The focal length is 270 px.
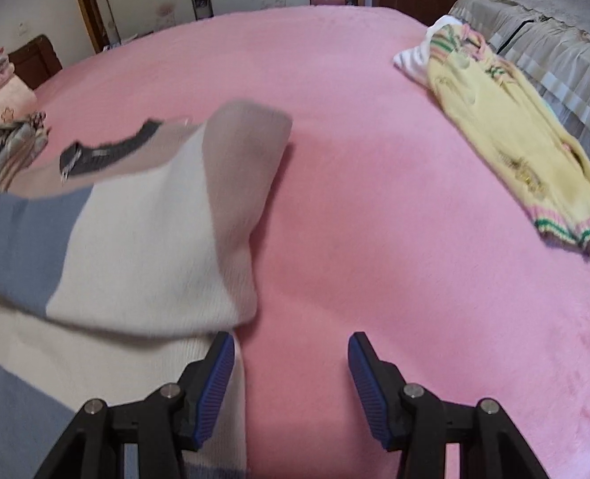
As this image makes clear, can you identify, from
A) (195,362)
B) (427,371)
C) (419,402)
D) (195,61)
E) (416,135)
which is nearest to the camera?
(419,402)

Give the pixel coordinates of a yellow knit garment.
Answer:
(512,139)

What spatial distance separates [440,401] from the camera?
0.064m

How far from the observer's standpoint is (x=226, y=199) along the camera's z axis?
0.156 metres

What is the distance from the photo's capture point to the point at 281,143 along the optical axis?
200mm

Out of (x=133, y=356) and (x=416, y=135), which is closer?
(x=133, y=356)

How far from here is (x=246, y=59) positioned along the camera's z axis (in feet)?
1.310

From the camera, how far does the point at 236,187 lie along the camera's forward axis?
0.162 meters

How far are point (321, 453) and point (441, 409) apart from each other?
0.077m

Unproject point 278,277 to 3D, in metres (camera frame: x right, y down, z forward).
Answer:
(-0.010, 0.023, 0.161)

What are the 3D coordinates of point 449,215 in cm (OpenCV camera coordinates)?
(11.6, -2.0, 18.1)

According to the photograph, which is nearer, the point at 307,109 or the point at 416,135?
the point at 416,135

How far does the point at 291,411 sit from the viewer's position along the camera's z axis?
4.63 inches

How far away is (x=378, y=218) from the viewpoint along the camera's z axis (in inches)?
7.16

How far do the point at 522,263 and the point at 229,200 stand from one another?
0.713 feet

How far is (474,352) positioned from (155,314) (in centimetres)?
19.0

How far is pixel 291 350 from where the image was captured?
13.6cm

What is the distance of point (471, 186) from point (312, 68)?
285 mm
